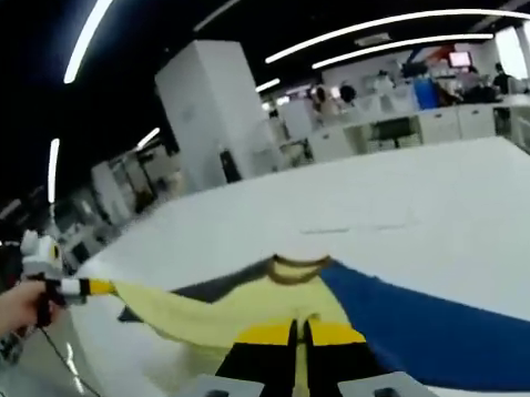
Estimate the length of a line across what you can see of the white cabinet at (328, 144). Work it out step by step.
True size ≈ 41.6 cm
Edge pixels: (311, 149), (349, 140)
Size in pixels = √((349 - 311)² + (149 - 140)²) = 39 px
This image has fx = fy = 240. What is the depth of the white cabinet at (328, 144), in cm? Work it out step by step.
Depth = focal length × true size / size in pixels = 240 × 41.6 / 39 = 256.0 cm
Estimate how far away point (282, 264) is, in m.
0.48
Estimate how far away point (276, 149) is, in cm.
310.4
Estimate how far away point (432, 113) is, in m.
1.79
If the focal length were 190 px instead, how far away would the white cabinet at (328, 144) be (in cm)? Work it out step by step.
Depth = focal length × true size / size in pixels = 190 × 41.6 / 39 = 202.7 cm
